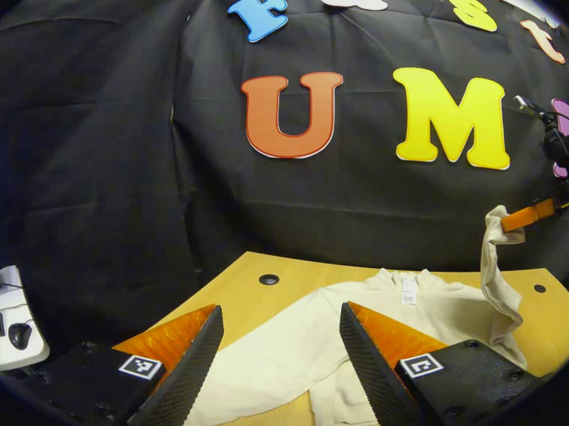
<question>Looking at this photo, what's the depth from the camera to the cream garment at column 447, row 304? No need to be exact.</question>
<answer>Roughly 40 centimetres.</answer>
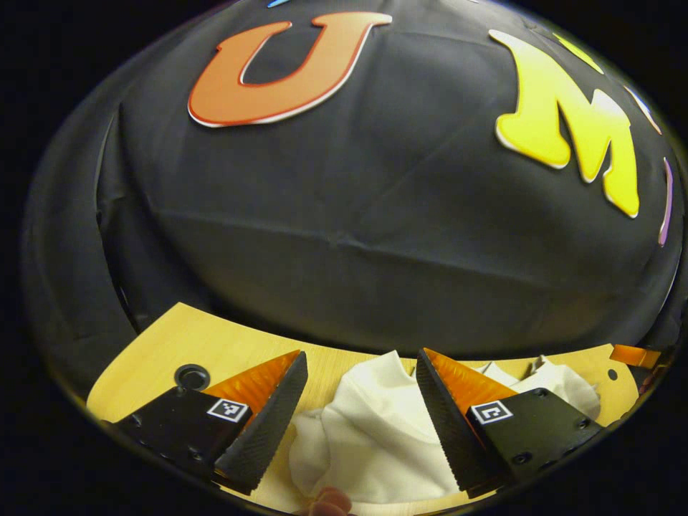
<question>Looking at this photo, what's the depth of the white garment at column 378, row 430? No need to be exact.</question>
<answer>Roughly 17 centimetres.</answer>
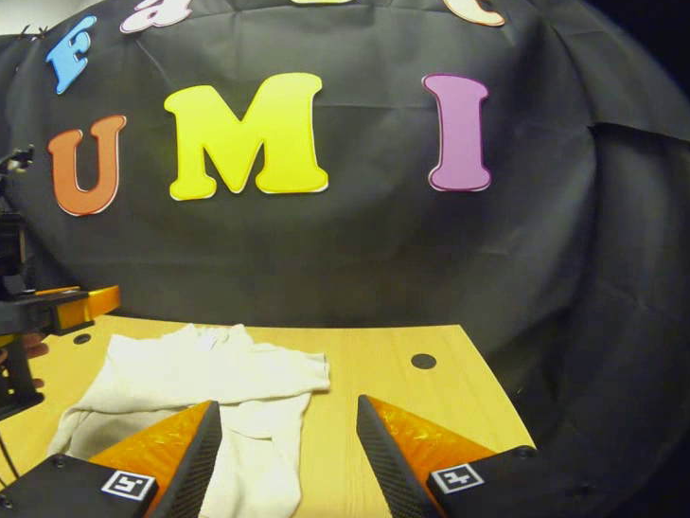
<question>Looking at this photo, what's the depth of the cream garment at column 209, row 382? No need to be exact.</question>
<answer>Roughly 48 centimetres.</answer>
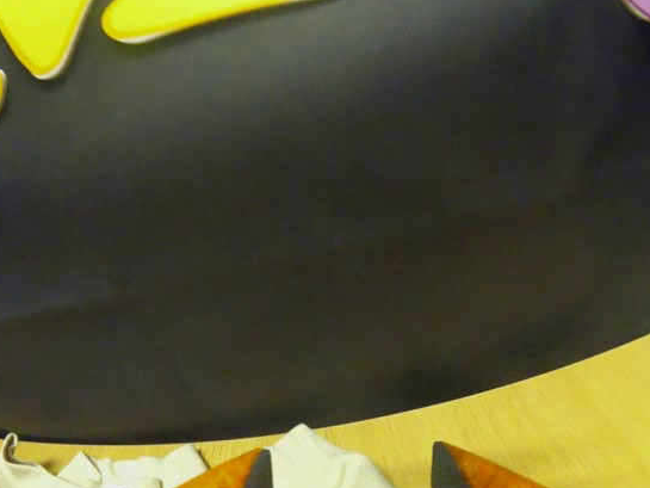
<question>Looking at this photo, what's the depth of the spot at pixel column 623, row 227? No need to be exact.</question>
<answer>Roughly 26 centimetres.</answer>
